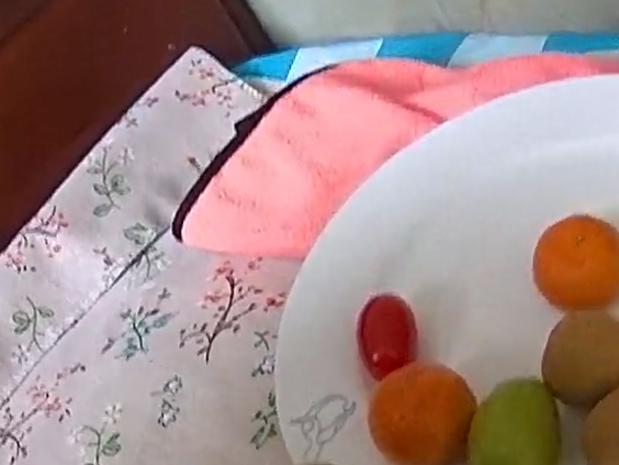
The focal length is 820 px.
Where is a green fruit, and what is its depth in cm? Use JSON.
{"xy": [517, 438], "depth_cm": 21.5}
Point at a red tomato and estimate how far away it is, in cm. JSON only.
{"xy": [383, 328], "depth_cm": 26.9}
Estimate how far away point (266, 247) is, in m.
0.35
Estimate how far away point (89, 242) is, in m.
0.42
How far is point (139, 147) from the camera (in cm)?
45.4
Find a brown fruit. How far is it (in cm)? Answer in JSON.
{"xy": [591, 347], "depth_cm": 22.0}
